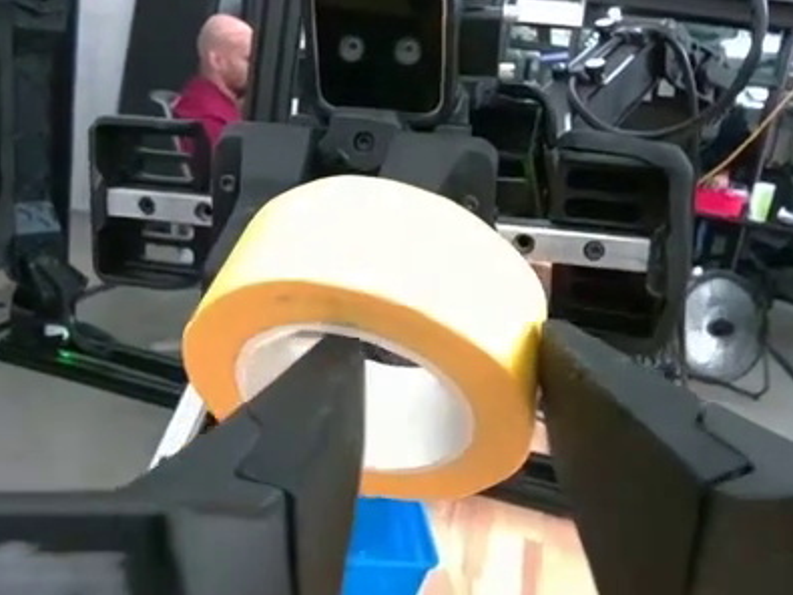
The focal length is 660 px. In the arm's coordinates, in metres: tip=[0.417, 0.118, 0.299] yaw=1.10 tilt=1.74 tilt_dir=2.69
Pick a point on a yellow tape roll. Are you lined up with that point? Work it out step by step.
Yellow tape roll: pixel (364, 260)
Where the gripper would land if lowered straight down: (456, 431)
Gap right in the picture ≈ -0.018 m
Gap up in the picture ≈ -0.009 m, ignoring height (the point only appears above the landing spot because of the viewpoint)
Picture right, in the arm's axes = (cos(yaw), sin(yaw)) = (cos(1.10), sin(1.10)) = (0.454, 0.891)
Picture up, in the arm's axes = (-sin(yaw), cos(yaw)) = (-0.891, 0.454)
Move = gap right * picture right + gap up * picture up = -0.018 * (0.454, 0.891) + (-0.009) * (-0.891, 0.454) = (0.000, -0.020) m
Target = tip + move = (0.417, 0.118) + (0.000, -0.020) = (0.417, 0.098) m
Distance to move = sqrt(0.000^2 + (-0.020)^2) = 0.02000 m
Lined up (within 0.02 m)? 0.02000 >= 0.02, so no
